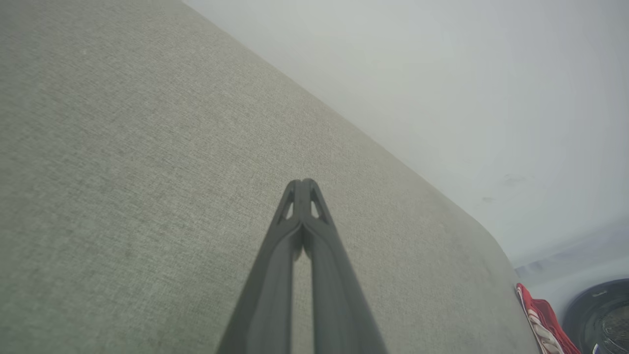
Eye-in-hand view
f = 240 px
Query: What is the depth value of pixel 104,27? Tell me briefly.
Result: Roughly 9.0 inches.
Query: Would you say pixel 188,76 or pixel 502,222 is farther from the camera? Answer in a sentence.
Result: It would be pixel 502,222.
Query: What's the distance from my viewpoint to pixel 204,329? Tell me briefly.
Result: 5.6 inches or so.
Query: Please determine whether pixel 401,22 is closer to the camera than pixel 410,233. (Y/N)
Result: N
